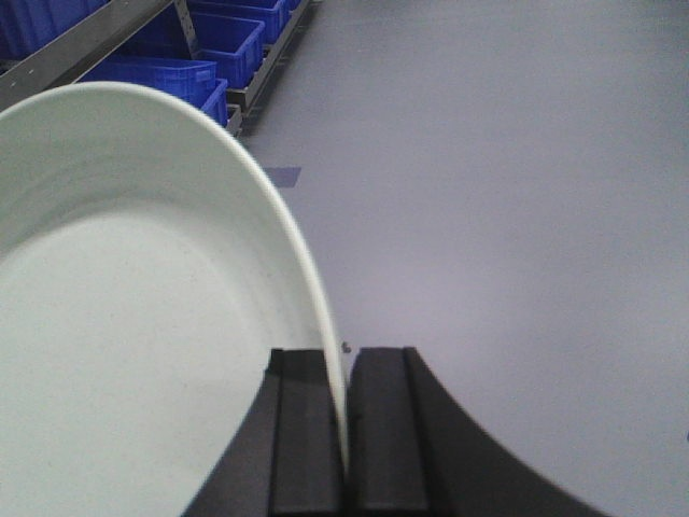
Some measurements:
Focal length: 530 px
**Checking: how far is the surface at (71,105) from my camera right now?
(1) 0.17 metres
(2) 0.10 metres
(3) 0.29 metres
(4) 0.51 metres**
1

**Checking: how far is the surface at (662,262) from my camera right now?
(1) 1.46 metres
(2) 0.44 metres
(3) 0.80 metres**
1

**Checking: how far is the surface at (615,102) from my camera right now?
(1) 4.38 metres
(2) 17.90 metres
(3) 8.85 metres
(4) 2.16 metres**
4

